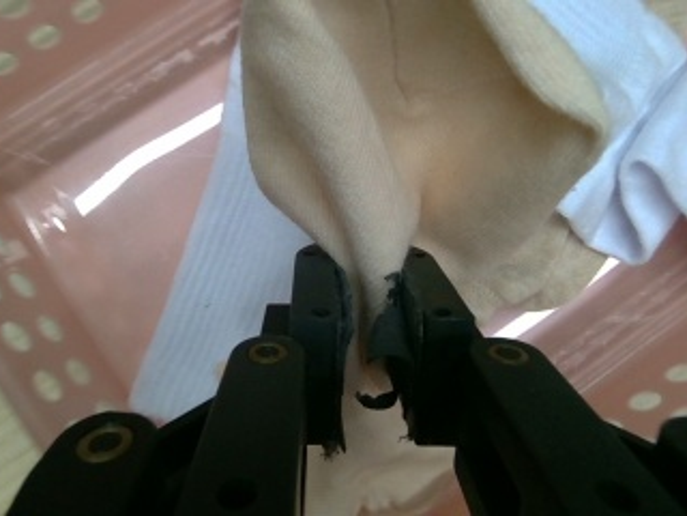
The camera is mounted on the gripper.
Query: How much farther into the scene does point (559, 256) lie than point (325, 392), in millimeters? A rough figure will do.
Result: 80
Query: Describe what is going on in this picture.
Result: A black two-fingered gripper is pinching a piece of beige fabric. Below and behind it is a shiny pink container with rows of holes, which also holds white ribbed fabric.
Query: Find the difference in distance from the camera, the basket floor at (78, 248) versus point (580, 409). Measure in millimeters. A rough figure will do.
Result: 90
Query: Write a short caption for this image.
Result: Gripper pinching beige fabric over a pink basket
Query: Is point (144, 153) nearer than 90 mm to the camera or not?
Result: No
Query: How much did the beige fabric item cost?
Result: Can't tell from the photo.
